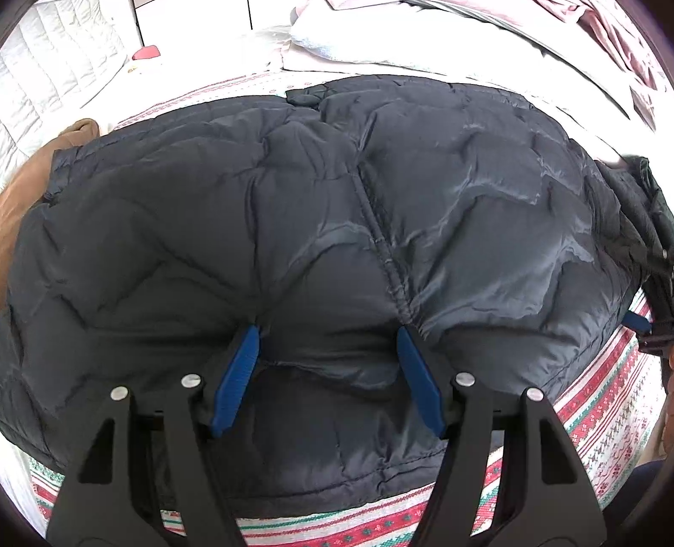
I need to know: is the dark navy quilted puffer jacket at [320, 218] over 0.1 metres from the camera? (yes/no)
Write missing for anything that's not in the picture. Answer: yes
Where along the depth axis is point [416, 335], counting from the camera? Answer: 0.099 metres
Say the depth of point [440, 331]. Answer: 0.112 metres
